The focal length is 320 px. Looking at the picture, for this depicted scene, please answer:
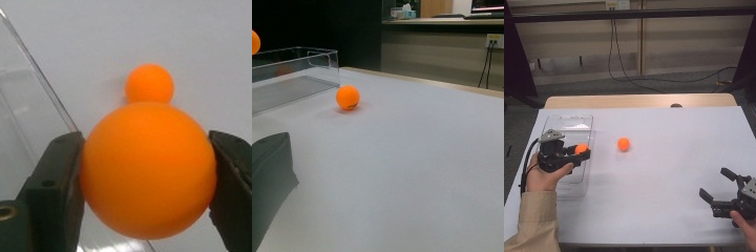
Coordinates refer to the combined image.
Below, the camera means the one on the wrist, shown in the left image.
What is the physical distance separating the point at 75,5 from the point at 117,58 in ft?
0.292

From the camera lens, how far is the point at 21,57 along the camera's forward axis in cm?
17.9

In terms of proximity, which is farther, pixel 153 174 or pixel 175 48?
pixel 175 48

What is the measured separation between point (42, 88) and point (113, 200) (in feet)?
0.343

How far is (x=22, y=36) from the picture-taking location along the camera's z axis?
0.296 metres

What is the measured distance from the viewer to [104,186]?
0.075m

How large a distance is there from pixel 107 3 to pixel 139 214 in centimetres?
33.2

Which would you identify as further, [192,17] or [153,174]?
[192,17]

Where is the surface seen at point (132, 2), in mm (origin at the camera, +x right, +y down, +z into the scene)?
(7, -144, 378)

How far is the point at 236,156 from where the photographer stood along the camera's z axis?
7.4 cm

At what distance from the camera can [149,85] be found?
0.247m

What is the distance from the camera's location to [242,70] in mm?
346

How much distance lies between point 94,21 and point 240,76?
16.2cm

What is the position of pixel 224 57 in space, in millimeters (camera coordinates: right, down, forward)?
(106, -74, 352)

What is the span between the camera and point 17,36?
178 millimetres

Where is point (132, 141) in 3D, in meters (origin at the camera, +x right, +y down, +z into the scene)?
(0.001, 0.004, 0.073)

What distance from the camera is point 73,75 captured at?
0.280m

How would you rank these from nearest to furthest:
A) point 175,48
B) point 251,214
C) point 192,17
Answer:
point 251,214
point 175,48
point 192,17

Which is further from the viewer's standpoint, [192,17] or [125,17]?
[192,17]

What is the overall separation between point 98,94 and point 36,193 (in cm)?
21.2

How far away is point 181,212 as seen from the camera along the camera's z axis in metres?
0.073

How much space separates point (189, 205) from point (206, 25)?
34.9 centimetres

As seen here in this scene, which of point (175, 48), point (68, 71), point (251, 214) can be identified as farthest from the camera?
point (175, 48)
